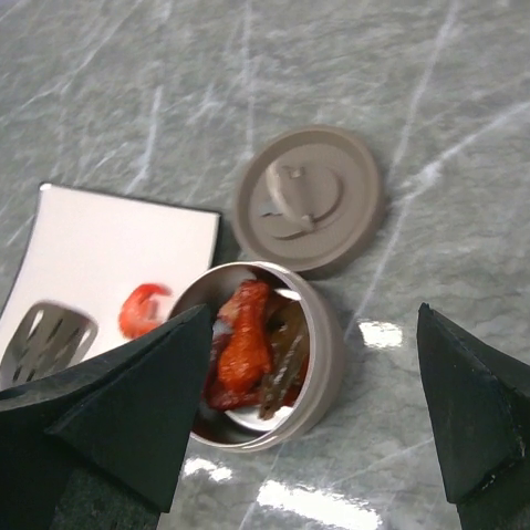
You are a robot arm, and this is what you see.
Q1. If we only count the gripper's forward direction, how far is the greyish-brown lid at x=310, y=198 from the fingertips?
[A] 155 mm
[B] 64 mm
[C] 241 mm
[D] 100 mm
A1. A

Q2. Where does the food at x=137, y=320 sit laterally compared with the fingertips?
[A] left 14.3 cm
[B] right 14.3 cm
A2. A

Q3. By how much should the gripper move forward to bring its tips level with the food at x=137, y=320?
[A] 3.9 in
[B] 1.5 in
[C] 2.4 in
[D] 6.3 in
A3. A

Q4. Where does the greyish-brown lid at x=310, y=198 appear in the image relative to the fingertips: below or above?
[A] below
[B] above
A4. B

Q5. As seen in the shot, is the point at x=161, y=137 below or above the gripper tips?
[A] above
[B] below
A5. A

